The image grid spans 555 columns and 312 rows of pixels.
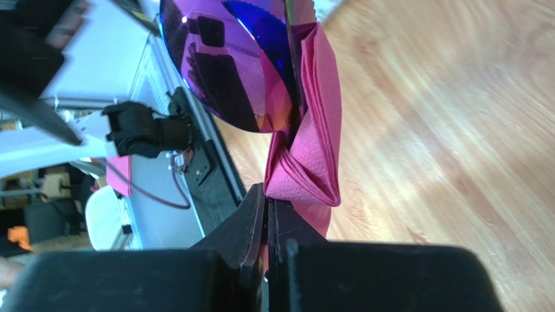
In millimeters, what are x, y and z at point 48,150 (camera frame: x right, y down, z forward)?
(-339, -8, 452)

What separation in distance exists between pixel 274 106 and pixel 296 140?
0.01 meters

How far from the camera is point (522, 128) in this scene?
0.780 feet

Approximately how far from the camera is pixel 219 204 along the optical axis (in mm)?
544

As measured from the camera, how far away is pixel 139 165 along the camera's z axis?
0.83 metres

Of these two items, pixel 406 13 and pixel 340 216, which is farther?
pixel 340 216

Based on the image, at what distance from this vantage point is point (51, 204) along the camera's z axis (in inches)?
136.80

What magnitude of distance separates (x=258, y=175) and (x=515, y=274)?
31.3 centimetres

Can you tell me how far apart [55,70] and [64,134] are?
0.07m

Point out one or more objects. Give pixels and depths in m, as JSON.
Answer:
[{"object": "utensils", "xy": [225, 59], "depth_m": 0.107}]

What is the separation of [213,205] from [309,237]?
0.49 metres

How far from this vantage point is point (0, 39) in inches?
8.22

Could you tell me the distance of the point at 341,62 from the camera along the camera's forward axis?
1.153 feet

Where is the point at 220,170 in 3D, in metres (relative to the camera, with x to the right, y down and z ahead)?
(-0.098, 0.025, 0.539)

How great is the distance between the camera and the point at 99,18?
67.0 centimetres

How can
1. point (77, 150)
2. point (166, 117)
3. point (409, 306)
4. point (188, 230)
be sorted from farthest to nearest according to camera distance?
point (188, 230) > point (166, 117) > point (77, 150) > point (409, 306)

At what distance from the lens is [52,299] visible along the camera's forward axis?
3.0cm

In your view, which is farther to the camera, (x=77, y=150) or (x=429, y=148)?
(x=77, y=150)
